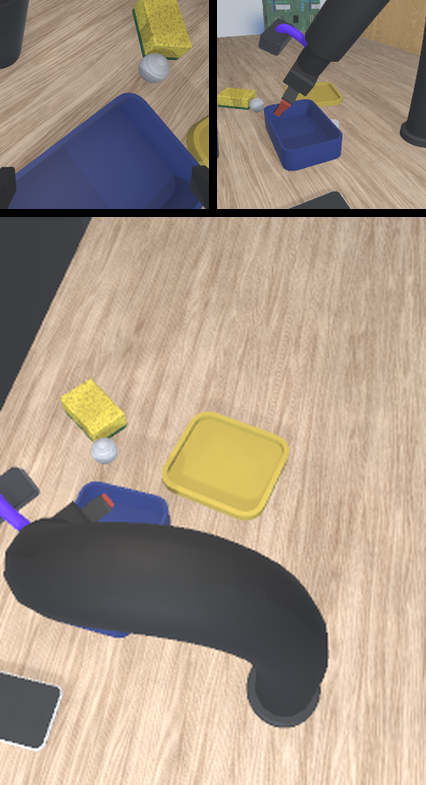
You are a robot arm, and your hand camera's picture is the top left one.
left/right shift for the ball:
right 7.7 centimeters
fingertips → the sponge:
24.5 centimeters
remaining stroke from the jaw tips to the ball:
15.9 centimeters
